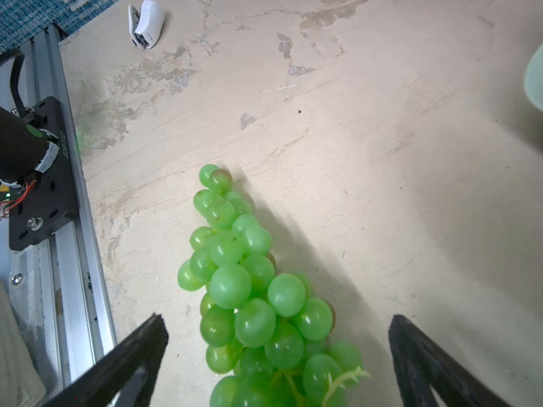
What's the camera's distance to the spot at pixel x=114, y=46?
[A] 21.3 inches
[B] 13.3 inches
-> B
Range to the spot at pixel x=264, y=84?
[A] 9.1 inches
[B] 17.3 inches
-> A
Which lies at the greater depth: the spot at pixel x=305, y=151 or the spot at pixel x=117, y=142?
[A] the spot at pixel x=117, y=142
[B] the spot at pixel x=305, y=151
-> A
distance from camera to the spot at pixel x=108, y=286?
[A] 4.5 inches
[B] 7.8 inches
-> B
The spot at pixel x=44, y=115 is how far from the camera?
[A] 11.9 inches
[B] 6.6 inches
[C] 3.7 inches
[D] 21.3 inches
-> A
